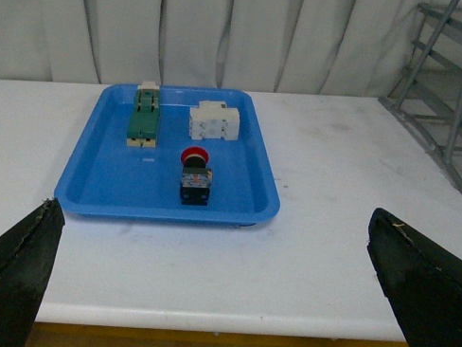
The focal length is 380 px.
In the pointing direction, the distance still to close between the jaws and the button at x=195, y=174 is 30.6 cm.
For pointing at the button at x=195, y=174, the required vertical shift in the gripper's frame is down.
